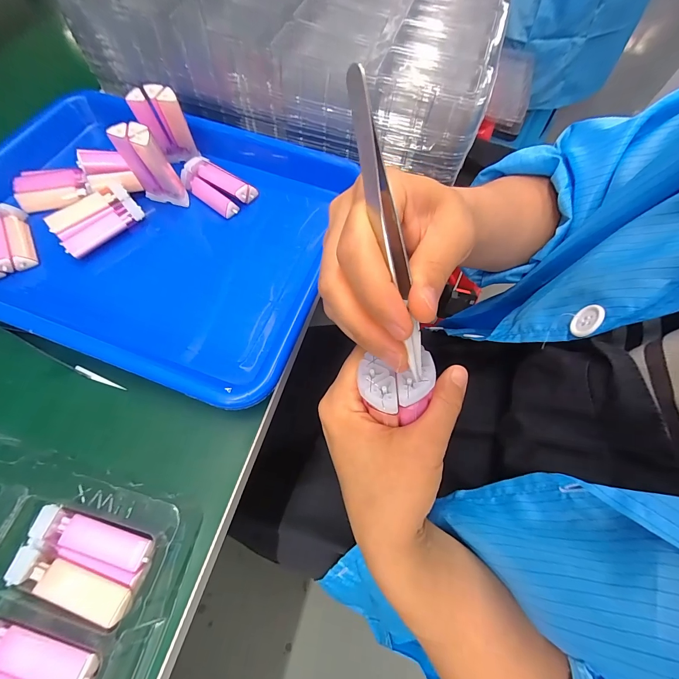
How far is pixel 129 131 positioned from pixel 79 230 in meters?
0.092

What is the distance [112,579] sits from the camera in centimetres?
18.0

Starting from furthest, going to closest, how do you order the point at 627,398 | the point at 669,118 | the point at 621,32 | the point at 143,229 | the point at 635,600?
the point at 621,32
the point at 143,229
the point at 669,118
the point at 627,398
the point at 635,600

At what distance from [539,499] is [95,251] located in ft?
1.250

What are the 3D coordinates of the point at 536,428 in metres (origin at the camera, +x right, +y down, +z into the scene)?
(0.128, 0.057, 0.211)

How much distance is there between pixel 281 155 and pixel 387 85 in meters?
0.113

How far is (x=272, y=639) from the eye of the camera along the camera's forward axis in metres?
0.781

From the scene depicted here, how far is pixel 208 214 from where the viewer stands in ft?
1.007

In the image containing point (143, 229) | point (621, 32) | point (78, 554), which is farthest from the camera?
point (621, 32)

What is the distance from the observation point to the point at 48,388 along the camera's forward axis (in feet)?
0.789

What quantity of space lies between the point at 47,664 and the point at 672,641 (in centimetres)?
27.8

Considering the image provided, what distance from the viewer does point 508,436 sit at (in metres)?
0.229

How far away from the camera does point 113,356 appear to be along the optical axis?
220 millimetres

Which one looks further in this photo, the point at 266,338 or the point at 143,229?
the point at 143,229

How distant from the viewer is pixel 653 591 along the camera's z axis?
0.130m

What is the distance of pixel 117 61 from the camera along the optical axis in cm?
33.2

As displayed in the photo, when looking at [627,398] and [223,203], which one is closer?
[627,398]

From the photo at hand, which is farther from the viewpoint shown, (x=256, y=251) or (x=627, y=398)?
(x=256, y=251)

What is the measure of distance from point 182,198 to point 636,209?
0.350 m

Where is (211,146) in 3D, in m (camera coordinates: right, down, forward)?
(-0.132, -0.198, 0.334)

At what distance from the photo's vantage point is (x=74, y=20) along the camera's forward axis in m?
0.313

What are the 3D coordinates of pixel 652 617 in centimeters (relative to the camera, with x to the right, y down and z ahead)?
(12.1, 10.7, 12.6)

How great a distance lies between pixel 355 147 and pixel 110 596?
0.387 m
